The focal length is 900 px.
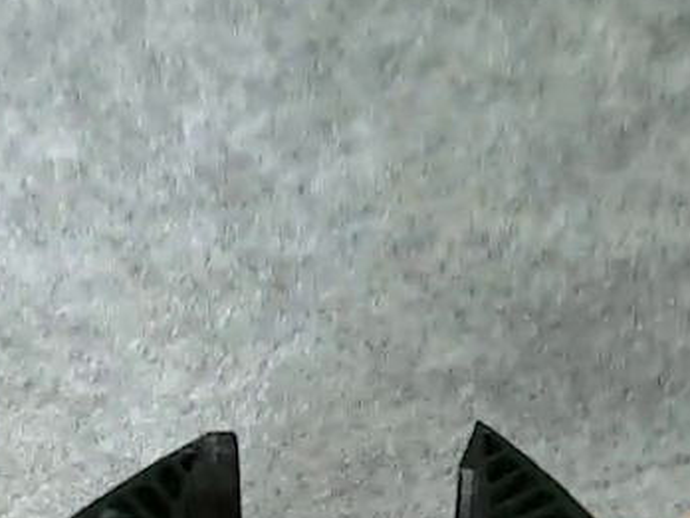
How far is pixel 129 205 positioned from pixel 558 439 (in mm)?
122

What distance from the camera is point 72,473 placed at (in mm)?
231

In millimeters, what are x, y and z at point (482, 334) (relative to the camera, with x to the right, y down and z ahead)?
(33, 18, 220)

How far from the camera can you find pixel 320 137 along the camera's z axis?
0.653 feet

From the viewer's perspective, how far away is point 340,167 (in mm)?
202

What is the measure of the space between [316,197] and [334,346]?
1.52 inches

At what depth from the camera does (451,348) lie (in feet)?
0.726

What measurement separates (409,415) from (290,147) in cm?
7.6

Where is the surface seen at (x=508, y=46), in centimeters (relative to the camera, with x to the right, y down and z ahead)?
(3.4, -4.4, 19.3)

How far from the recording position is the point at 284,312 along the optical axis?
0.216 m

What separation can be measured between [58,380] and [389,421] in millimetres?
84

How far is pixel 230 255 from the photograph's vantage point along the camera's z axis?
20.9cm

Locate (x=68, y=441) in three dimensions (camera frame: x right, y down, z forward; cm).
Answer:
(-7.2, 4.7, 22.7)

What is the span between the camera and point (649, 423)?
23.2 centimetres

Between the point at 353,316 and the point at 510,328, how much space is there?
38 mm

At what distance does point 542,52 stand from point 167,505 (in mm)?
127

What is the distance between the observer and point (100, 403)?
0.733 ft

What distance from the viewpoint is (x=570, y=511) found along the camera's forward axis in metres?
0.111
